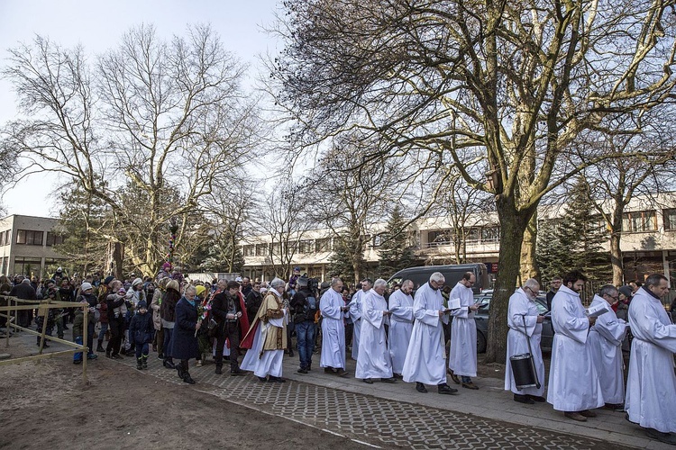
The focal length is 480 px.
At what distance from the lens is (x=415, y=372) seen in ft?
26.6

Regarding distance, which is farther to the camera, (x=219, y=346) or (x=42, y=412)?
(x=219, y=346)

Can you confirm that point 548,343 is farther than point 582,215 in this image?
No

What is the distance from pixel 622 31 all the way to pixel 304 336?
9674mm

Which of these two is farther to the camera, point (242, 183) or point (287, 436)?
point (242, 183)

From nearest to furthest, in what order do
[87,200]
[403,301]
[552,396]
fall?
[552,396] → [403,301] → [87,200]

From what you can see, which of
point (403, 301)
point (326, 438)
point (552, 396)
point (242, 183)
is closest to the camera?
point (326, 438)

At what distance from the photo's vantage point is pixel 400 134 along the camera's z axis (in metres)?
11.1

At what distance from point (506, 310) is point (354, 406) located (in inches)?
198

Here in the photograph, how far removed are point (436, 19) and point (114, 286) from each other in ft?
28.9

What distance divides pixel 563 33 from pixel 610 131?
98.5 inches

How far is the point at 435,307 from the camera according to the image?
8531mm

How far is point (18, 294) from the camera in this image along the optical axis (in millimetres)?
14211

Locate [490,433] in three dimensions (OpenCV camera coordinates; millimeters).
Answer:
(1826, 2495, 5750)

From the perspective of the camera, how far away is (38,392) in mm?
7867

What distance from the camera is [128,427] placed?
19.3 ft

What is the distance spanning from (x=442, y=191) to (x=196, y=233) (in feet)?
54.6

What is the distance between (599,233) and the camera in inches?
1390

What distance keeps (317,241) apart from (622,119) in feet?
98.7

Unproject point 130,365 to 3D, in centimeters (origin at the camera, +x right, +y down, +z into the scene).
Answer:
(-445, 302, 1030)

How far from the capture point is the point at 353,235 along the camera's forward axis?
28328mm

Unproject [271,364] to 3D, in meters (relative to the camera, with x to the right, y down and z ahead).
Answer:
(-1.23, 2.60, 8.94)

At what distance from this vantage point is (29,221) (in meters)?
56.8
